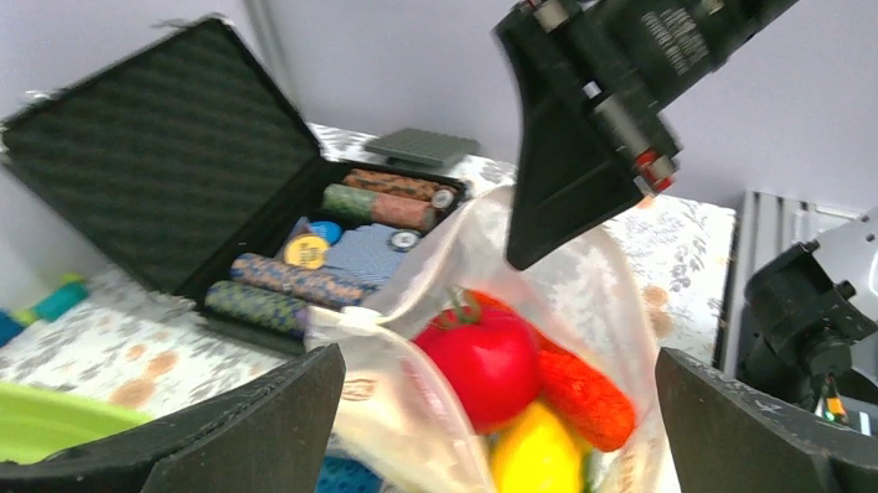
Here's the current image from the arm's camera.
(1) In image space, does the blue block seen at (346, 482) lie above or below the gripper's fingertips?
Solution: below
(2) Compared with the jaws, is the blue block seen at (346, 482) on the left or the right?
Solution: left
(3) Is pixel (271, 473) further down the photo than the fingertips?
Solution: yes
